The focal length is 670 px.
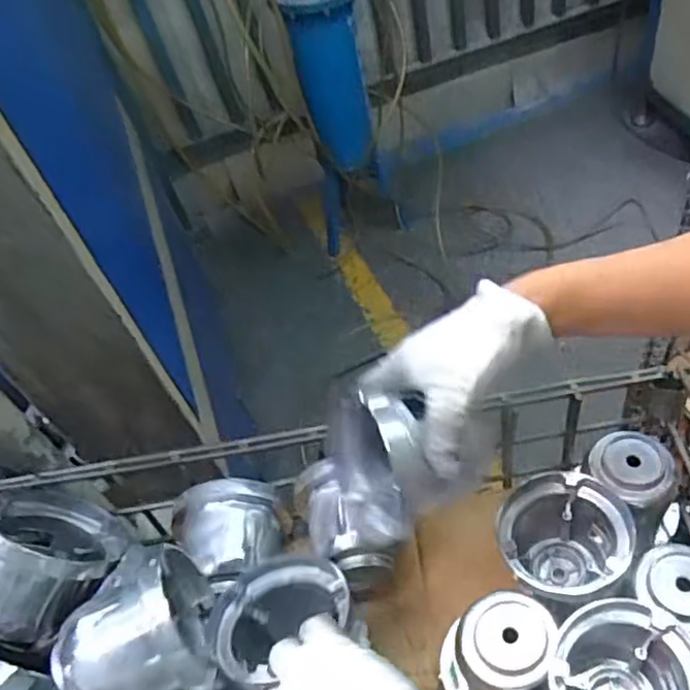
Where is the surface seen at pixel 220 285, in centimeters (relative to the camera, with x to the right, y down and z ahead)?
(-31.7, -15.1, 187.8)

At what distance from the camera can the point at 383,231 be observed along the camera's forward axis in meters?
2.014

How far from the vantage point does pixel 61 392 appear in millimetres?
693

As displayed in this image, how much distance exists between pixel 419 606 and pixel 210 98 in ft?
5.816

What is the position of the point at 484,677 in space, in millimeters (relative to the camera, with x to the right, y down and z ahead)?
(86, 206, 389)

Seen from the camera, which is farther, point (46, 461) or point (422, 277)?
point (422, 277)

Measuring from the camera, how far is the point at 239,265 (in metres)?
1.917

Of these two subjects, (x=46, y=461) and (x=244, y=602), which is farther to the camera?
(x=46, y=461)

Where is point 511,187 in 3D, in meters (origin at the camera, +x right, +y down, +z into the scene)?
(0.501, -0.465, 2.001)

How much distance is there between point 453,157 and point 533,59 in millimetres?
570

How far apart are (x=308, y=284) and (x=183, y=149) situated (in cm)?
51.8

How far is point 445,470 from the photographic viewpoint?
1.180 ft

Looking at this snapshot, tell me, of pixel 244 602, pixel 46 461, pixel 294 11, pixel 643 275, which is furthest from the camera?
pixel 294 11

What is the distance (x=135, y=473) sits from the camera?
0.527m

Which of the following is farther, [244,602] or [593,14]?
[593,14]

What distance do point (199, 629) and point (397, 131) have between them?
167.7 cm

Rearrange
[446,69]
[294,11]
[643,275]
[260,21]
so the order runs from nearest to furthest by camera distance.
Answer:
[643,275] < [294,11] < [260,21] < [446,69]

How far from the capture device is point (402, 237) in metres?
2.011

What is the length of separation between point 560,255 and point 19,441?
161.8 cm

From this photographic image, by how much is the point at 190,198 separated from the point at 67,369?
5.086 ft

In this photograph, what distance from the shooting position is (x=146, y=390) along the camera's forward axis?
2.368 ft

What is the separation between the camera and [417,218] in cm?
200.4

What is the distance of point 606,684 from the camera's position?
425mm
